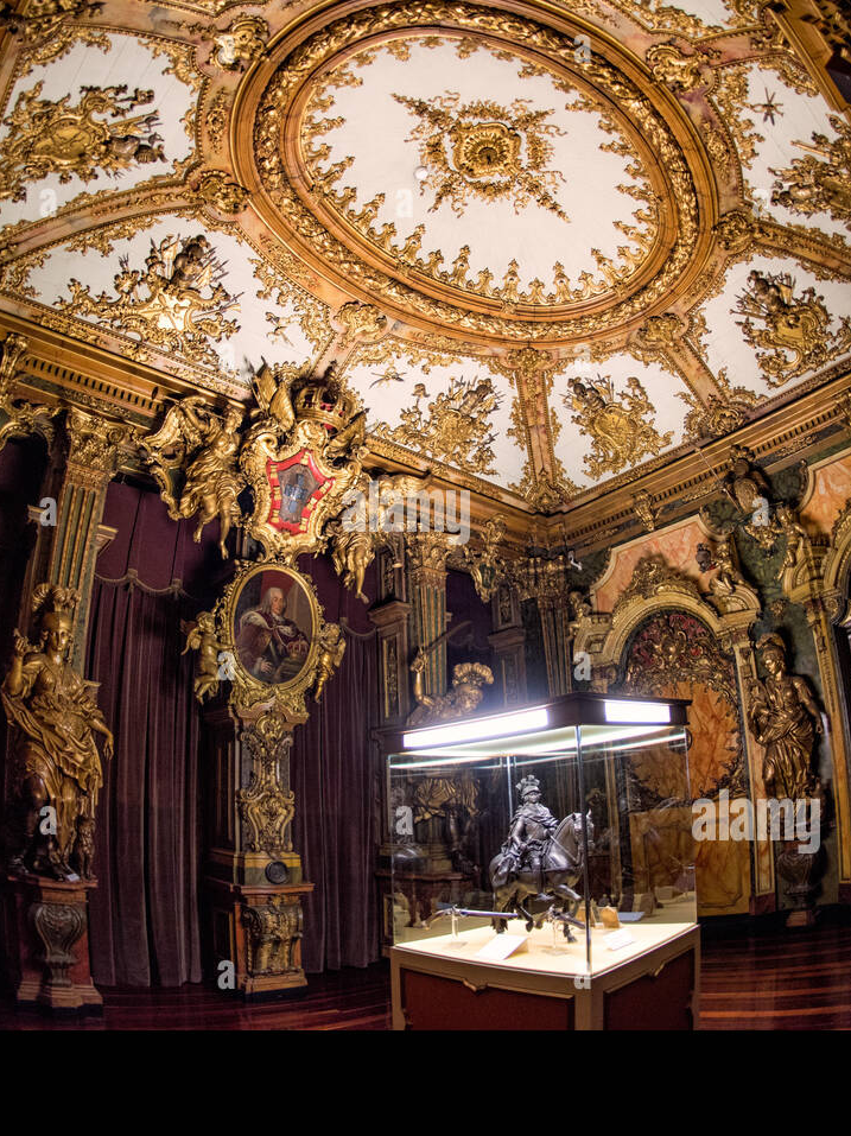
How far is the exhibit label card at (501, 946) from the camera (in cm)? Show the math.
Edges: (474, 956), (527, 938)
Real span ≈ 32.8 cm
Span in the image = √((527 − 474)² + (956 − 938)²) = 56 px
Focal length ≈ 840 px
Depth = focal length × real span / span in the image = 840 × 32.8 / 56 = 492.0 cm
